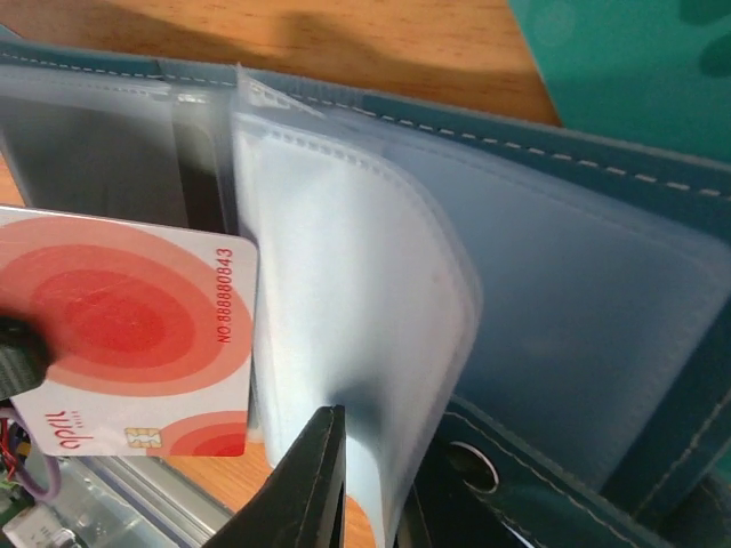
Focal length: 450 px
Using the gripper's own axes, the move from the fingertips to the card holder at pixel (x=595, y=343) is 33 mm right, 35 mm up and 18 mm back.
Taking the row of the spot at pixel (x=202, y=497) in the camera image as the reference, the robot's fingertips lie above it.
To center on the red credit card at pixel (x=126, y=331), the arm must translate left.
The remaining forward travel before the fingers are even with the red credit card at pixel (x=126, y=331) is 6 mm.
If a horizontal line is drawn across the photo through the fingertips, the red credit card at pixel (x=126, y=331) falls above it.
